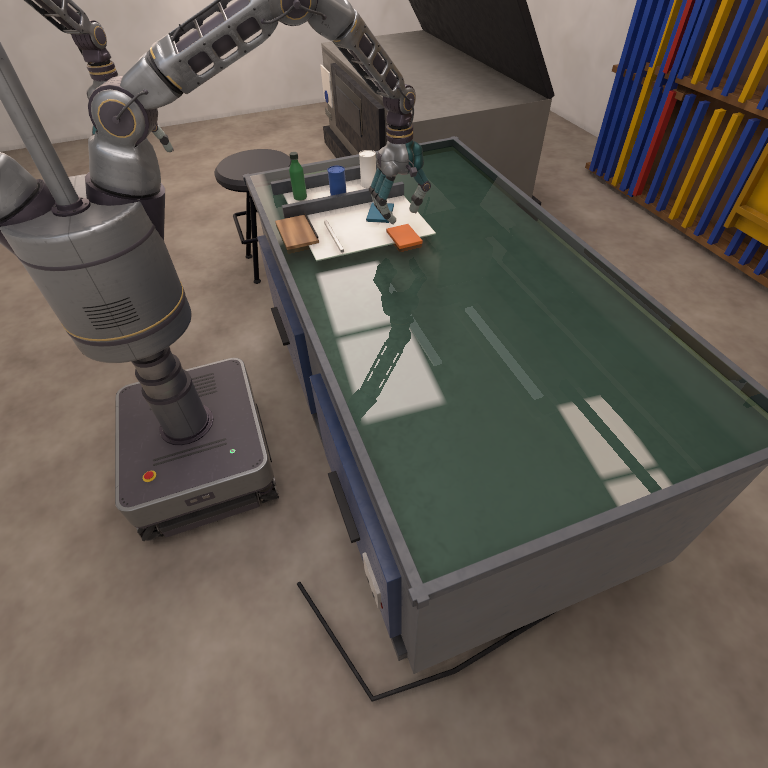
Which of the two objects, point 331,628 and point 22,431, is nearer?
point 331,628

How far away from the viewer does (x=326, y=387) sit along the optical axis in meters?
1.600

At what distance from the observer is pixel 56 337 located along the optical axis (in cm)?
272.2

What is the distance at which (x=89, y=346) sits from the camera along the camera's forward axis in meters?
1.392

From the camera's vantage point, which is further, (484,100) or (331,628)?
(484,100)

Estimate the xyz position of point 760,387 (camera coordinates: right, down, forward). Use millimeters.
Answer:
(971, 9, 1262)

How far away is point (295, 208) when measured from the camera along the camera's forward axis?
74.22 inches

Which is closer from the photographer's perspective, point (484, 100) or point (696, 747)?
point (696, 747)

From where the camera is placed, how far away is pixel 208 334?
2706 mm

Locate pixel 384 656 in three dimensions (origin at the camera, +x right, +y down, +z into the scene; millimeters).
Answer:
(2, 891, 1600)

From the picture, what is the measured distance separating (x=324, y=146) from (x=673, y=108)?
2.732 metres

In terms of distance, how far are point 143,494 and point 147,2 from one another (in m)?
4.540

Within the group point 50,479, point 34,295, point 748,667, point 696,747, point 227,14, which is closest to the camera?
point 227,14

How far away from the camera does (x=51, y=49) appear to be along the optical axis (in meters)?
4.158

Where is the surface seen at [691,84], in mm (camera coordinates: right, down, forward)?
(1818, -1771, 2893)

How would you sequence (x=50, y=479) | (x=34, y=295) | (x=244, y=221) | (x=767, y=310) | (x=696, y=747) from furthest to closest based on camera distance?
(x=244, y=221) > (x=34, y=295) > (x=767, y=310) > (x=50, y=479) > (x=696, y=747)

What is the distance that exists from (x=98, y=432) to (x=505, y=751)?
205.2 centimetres

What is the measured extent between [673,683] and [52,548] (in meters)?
2.229

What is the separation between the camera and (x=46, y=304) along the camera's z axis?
9.610 feet

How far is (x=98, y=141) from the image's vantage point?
1168 millimetres

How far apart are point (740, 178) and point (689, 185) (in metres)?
0.351

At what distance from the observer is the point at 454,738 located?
4.750 ft

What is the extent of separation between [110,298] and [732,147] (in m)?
3.491
